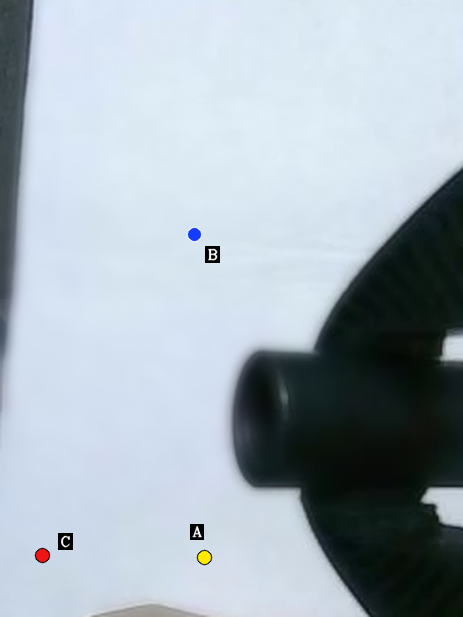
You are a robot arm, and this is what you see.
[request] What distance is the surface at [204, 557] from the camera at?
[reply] 33.1cm
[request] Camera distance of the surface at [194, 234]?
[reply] 35.8cm
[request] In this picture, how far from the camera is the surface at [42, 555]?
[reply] 36.3cm
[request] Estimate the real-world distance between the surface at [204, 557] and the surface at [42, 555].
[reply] 8.0cm
